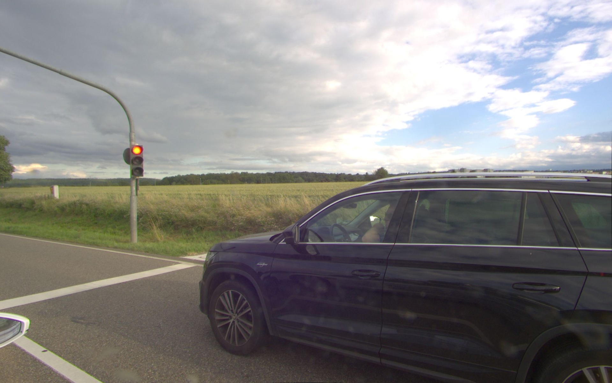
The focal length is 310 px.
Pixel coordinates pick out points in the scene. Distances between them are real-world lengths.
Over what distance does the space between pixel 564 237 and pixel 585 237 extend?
116 mm

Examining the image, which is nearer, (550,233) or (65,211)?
(550,233)

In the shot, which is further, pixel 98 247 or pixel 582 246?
pixel 98 247

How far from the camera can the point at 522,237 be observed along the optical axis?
7.14 feet

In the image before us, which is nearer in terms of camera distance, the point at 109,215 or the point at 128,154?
the point at 128,154

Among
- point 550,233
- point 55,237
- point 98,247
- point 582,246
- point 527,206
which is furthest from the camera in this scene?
point 55,237

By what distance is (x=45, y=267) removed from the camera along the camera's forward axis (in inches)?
277

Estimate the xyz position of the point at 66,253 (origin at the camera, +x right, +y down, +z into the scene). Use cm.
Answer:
(-677, 152, 884)

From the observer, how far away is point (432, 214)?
2.37 metres

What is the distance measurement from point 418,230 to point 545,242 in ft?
2.51

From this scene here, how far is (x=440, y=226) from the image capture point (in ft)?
7.43

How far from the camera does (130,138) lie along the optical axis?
11.5m

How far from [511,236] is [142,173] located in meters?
12.0

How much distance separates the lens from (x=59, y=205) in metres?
23.4

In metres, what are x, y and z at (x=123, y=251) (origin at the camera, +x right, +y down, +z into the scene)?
(-5.33, 1.53, 9.12)

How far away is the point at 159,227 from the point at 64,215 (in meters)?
11.3

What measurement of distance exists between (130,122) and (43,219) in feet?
57.2

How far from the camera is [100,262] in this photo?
24.9 feet

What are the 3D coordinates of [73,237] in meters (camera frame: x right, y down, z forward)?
(-9.42, 1.55, 12.64)

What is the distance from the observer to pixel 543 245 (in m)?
2.02

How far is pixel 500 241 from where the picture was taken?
2153 millimetres

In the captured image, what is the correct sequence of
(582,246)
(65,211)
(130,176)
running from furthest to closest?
(65,211)
(130,176)
(582,246)

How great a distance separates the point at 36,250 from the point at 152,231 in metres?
5.60
